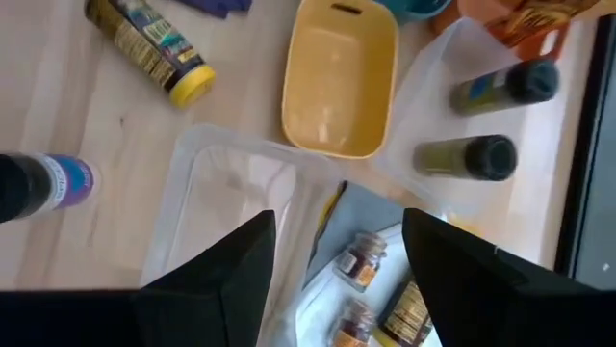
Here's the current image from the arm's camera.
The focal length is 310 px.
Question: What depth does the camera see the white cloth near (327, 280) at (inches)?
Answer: ~13.5in

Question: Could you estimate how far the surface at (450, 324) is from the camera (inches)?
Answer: ~3.0in

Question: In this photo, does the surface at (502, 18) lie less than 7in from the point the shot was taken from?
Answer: no

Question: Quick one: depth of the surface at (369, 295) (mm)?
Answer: ~360mm

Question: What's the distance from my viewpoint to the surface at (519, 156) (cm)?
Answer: ~43.3cm

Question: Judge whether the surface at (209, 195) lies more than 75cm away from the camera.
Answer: no

